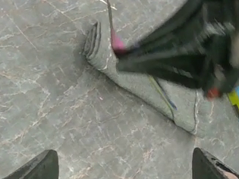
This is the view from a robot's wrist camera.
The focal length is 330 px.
<question>What's the distance from my viewpoint to the folded napkin at pixel (146, 89), in centimetres?</question>
<answer>The depth of the folded napkin at pixel (146, 89) is 51.6 centimeters.</answer>
<question>distance camera pixel (13, 82)
Give it in centimetres.</question>
<answer>The camera sees pixel (13, 82) at a depth of 40.5 centimeters.</answer>
<question>How far off is pixel (237, 97) from whoever took this picture, in centimetres?</question>
<answer>The camera sees pixel (237, 97) at a depth of 69.0 centimeters.</answer>
<question>Please compute the straight-line distance between pixel (64, 158) and the folded napkin at pixel (146, 89). Give it in centimetres.</question>
<answer>Going straight from pixel (64, 158) to the folded napkin at pixel (146, 89) covers 17.9 centimeters.</answer>
<question>Distance of pixel (129, 127) from the lens, in centimetres?</question>
<answer>Pixel (129, 127) lies at roughly 49.1 centimeters from the camera.</answer>
